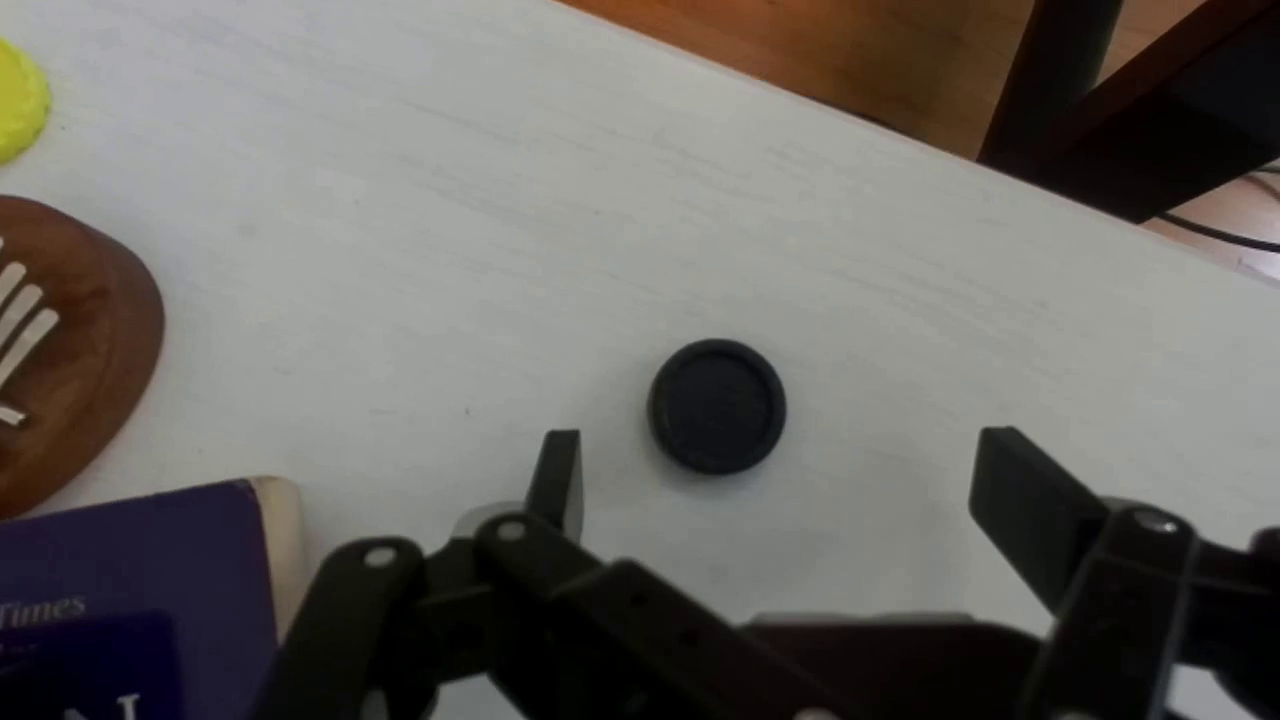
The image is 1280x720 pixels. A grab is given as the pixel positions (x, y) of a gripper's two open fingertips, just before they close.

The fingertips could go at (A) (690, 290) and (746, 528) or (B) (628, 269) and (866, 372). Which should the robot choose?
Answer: A

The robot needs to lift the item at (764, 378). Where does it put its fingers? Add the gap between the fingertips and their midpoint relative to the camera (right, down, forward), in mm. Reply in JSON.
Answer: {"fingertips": [[658, 309], [776, 509]], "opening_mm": 54, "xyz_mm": [17, 10, 170]}

